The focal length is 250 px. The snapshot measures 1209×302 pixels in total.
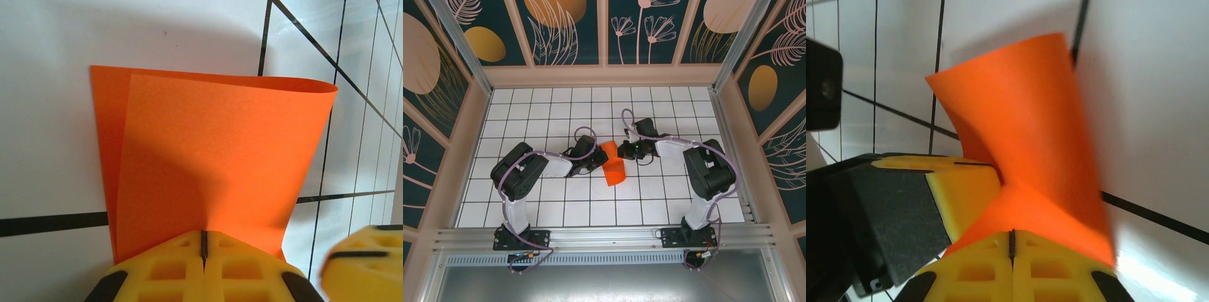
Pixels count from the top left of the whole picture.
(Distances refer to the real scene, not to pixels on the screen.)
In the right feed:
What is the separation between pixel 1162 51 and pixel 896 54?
192 millimetres

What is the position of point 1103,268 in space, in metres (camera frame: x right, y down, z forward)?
(0.025, 0.030, 0.064)

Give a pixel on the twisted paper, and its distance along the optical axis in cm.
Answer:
(1025,145), 11.6 cm

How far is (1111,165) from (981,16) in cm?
10.6

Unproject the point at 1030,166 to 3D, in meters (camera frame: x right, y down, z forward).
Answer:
(0.011, 0.006, 0.119)

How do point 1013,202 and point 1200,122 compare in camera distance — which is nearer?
point 1200,122

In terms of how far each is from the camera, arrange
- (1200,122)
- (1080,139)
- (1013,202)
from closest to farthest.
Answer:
(1200,122) < (1080,139) < (1013,202)

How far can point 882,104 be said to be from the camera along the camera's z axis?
22.7cm

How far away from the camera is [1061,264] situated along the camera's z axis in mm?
70

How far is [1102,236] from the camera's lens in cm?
10.5

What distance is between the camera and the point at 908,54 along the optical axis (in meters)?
0.190

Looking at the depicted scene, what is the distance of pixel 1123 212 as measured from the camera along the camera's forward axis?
0.326ft

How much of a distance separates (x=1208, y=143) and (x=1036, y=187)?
69 mm

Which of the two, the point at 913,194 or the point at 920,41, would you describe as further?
the point at 920,41

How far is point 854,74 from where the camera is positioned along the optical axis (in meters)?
0.265

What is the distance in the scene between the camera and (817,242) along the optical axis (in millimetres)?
104

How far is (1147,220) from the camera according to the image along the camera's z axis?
94 millimetres

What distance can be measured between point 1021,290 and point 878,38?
0.243 m
